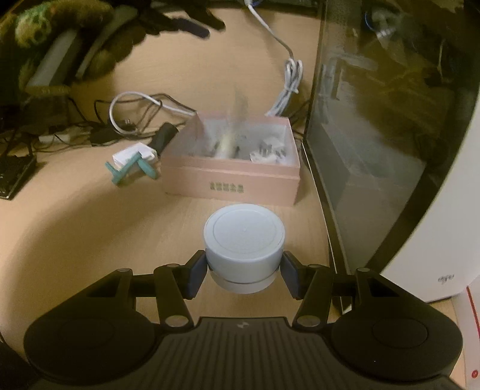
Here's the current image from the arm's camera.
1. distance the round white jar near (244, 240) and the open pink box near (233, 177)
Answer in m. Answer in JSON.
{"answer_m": 0.20}
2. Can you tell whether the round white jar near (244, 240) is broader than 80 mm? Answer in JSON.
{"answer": false}
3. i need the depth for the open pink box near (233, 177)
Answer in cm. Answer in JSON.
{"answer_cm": 31}
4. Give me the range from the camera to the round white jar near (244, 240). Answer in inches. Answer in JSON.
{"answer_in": 5}
